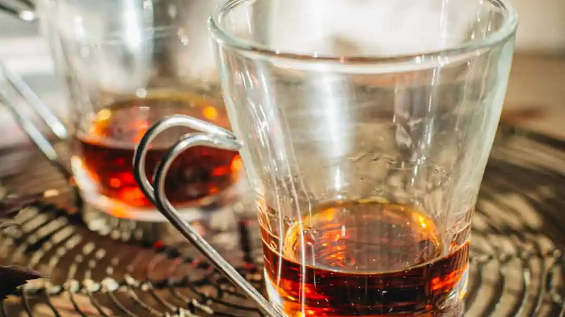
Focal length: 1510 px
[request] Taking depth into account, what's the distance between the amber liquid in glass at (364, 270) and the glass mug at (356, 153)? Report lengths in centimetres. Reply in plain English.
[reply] It comes to 4.4 cm.
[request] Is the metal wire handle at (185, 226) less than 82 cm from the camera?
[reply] Yes
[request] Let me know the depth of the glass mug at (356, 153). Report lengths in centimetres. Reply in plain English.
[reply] That's 43.7 cm.
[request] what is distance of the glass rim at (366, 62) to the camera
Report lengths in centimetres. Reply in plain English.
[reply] I'd estimate 37.7 cm.
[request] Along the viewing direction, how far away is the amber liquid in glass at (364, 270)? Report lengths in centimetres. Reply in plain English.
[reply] I'd say 40.5 cm.
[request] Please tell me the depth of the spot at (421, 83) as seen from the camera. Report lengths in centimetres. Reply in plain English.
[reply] Maybe 39.0 cm.
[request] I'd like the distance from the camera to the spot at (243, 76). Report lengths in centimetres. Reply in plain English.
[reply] About 40.0 cm from the camera.
